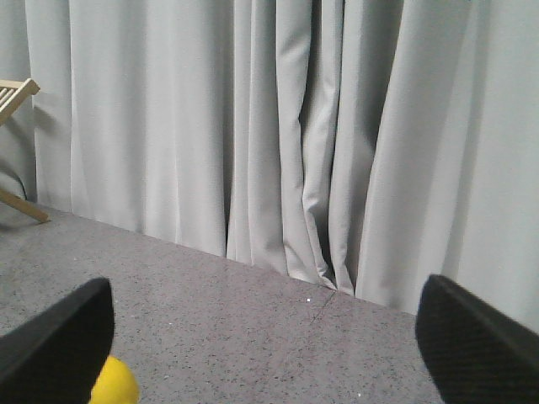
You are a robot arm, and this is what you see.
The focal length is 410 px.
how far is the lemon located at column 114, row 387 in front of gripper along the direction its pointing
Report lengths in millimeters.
148 millimeters
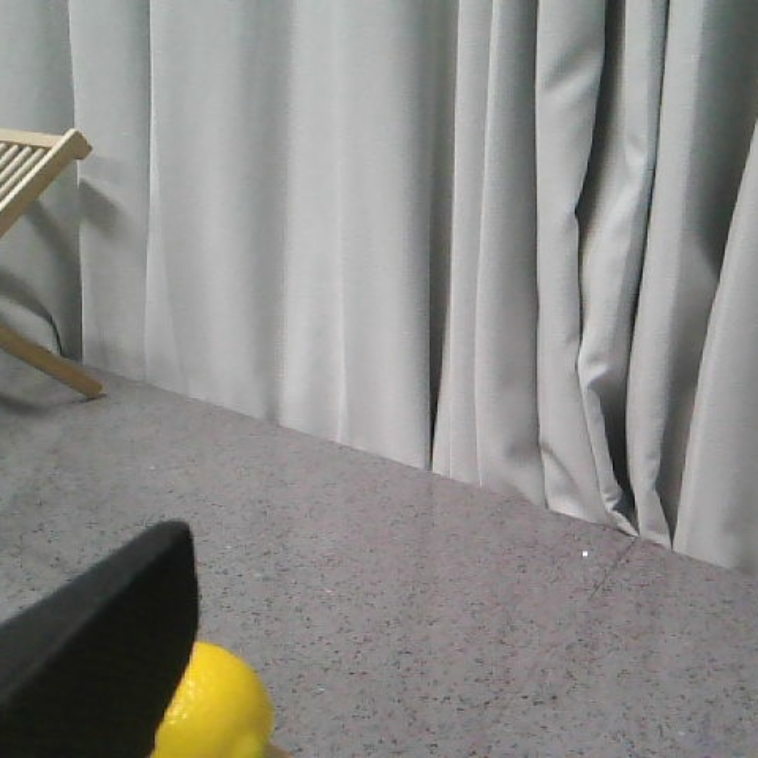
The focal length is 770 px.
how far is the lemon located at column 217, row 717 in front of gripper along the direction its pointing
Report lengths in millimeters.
146 millimeters
